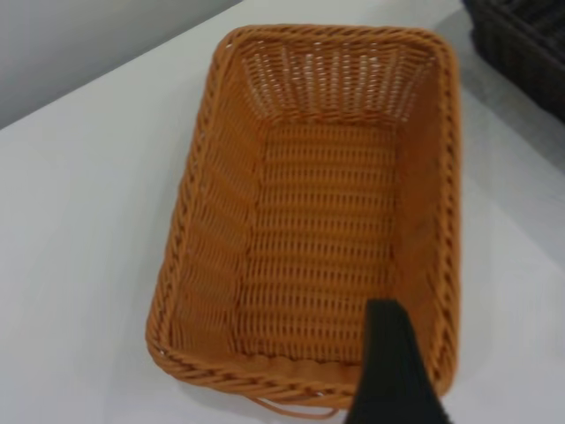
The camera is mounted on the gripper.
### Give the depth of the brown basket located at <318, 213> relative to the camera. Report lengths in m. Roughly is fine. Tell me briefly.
Roughly 0.47m from the viewpoint.

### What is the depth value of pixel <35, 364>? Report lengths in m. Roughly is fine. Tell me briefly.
Maybe 0.46m.

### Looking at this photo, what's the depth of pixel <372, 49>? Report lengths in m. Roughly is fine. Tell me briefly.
Its depth is about 0.46m.

